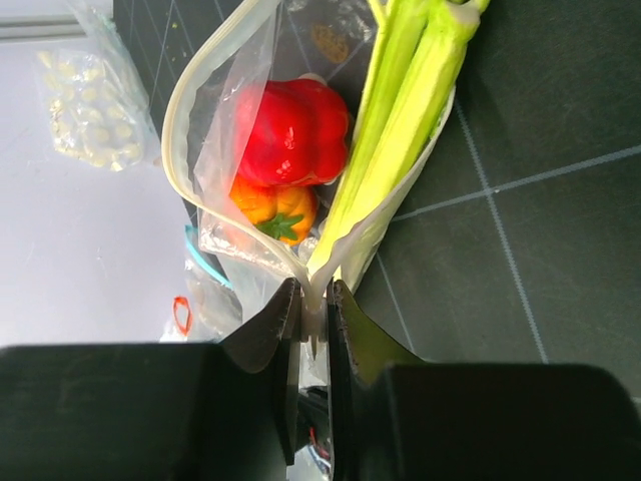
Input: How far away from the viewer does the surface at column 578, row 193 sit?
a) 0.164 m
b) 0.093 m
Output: a
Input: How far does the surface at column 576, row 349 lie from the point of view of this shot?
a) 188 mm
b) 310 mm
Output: a
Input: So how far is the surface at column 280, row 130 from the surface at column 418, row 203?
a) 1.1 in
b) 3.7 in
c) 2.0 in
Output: b
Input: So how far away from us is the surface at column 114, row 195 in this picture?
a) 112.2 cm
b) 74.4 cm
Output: b
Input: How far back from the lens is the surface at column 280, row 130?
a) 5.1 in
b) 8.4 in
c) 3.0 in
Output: b
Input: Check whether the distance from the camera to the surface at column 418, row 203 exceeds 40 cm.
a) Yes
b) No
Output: b
